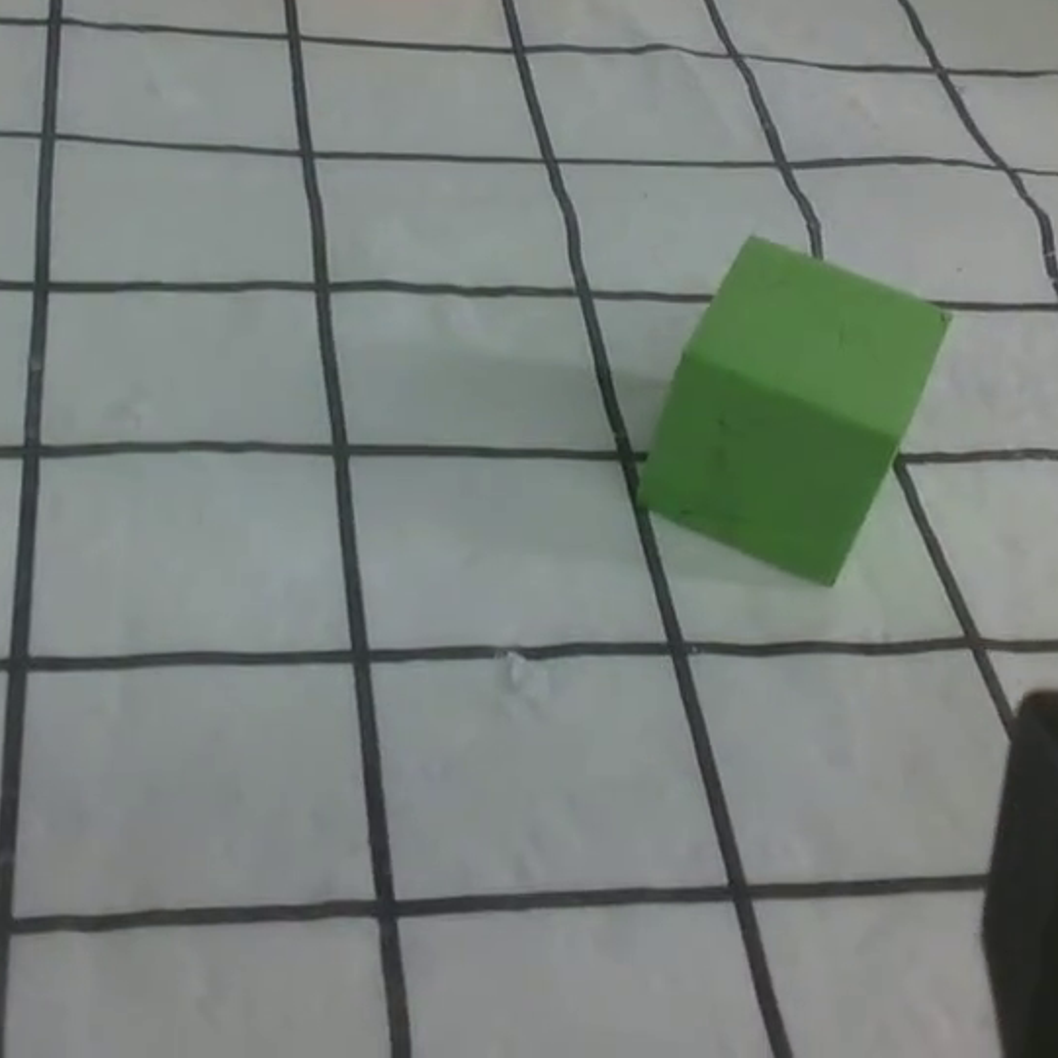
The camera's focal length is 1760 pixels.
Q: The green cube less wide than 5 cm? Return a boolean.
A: true
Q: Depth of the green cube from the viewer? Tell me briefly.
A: The green cube sits about 26.3 cm away.
